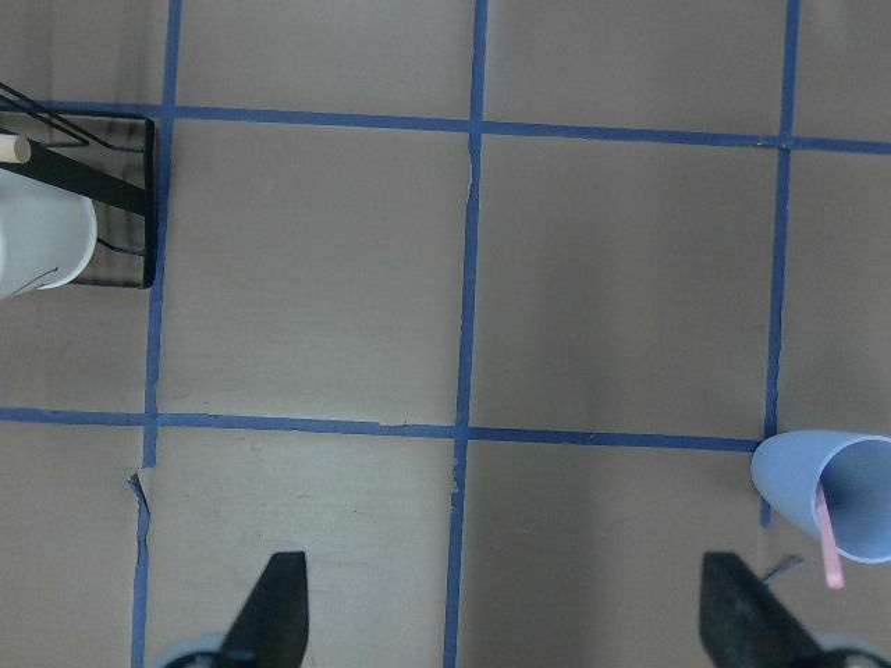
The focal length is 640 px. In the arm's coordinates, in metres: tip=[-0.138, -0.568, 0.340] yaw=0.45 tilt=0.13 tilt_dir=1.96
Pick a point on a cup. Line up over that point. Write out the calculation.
Cup: at (797, 459)
Where the gripper would land: (463, 418)
Error right in the picture ≈ 0.226 m
Error up in the picture ≈ -0.024 m
Picture right, in the arm's axes = (cos(yaw), sin(yaw)) = (cos(0.45), sin(0.45)) = (0.900, 0.435)
Picture up, in the arm's axes = (-sin(yaw), cos(yaw)) = (-0.435, 0.900)
Move = error right × picture right + error up × picture up = 0.226 × (0.900, 0.435) + (-0.024) × (-0.435, 0.900) = (0.214, 0.077) m
Goal = tip + move = (-0.138, -0.568) + (0.214, 0.077) = (0.076, -0.491) m
Distance to move = √(0.214² + 0.077²) = 0.227 m
Lined up to begin with (within 0.02 m)? 0.227 ≥ 0.02, so no
